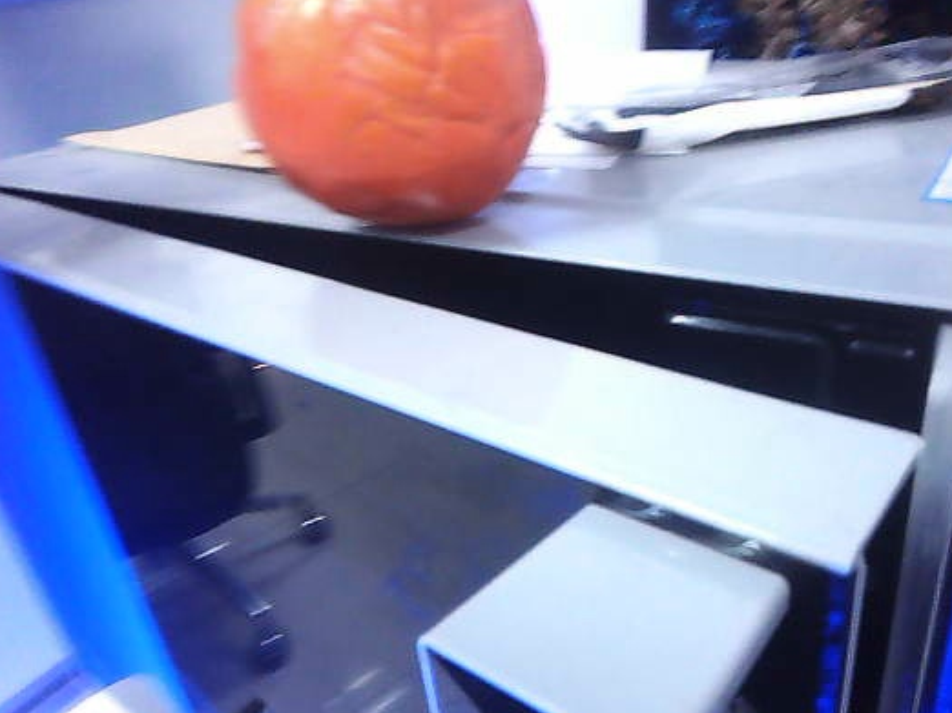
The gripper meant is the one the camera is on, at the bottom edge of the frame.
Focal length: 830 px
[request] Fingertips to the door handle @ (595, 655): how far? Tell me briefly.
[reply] Approximately 13 mm.
